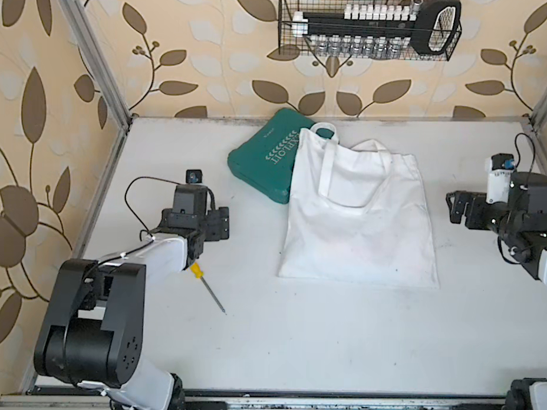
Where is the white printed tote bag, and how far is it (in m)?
(359, 212), 0.993 m
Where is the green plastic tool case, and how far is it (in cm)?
(264, 161), 107.0 cm
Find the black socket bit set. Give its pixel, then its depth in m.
(432, 26), 0.851 m
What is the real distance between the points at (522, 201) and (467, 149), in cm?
47.5
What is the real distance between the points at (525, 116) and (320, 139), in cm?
64.1
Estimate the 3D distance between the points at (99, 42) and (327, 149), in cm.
62.4
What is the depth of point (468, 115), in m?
1.250
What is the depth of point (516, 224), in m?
0.688
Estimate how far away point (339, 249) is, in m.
0.922
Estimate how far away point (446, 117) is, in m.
1.262
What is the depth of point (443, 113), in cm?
125.1
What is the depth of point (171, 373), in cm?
66.3
